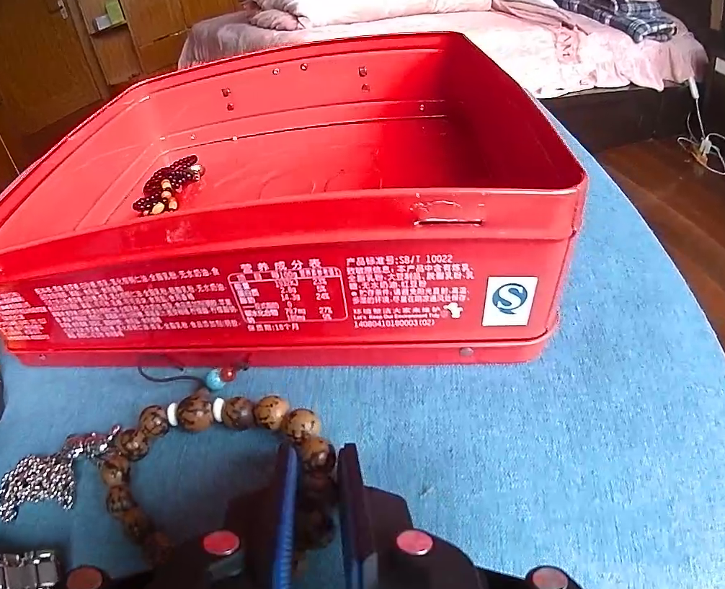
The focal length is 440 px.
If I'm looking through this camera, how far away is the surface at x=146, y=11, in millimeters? 2433 millimeters.
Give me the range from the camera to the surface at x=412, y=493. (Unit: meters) 0.118 meters.
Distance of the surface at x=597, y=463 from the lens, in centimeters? 11.8 centimeters.
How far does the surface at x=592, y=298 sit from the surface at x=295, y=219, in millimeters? 128 millimeters.
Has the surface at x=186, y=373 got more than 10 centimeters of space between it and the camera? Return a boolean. True
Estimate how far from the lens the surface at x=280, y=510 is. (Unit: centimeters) 8.0 centimeters.
